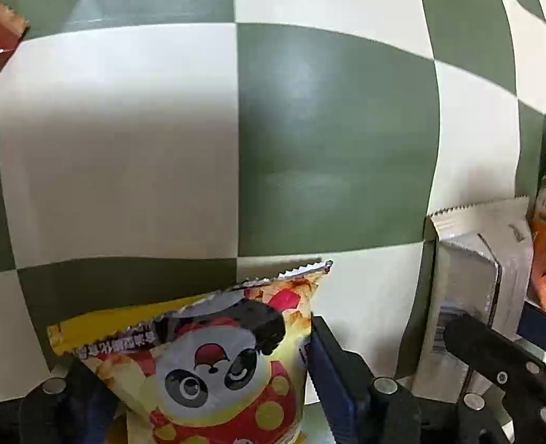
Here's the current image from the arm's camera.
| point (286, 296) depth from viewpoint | 10 cm |
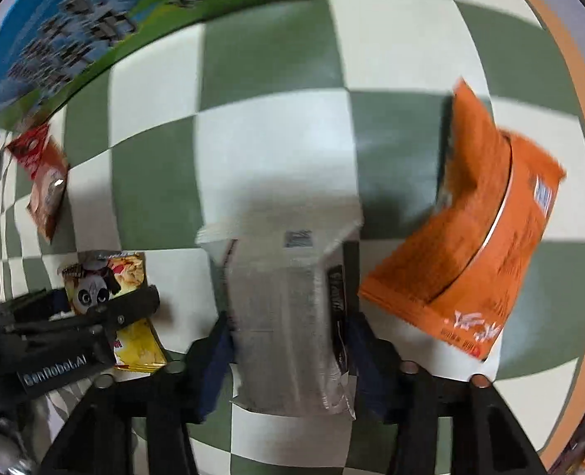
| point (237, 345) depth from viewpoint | 10 cm |
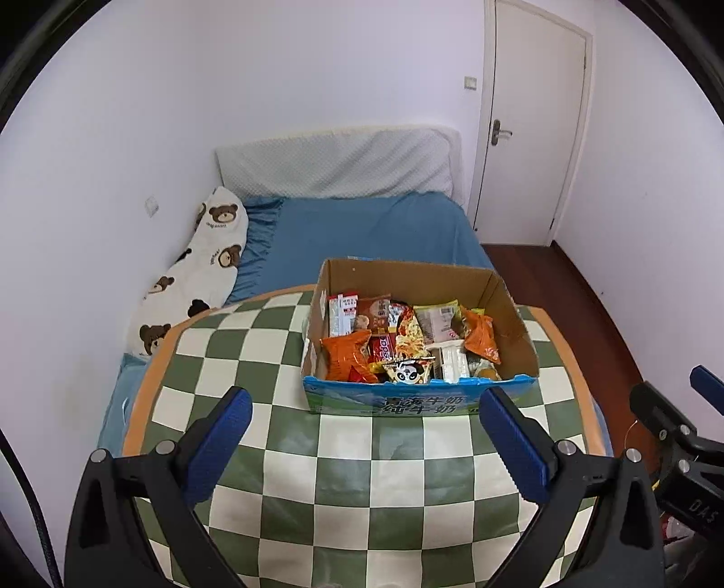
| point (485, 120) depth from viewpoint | 132 cm |
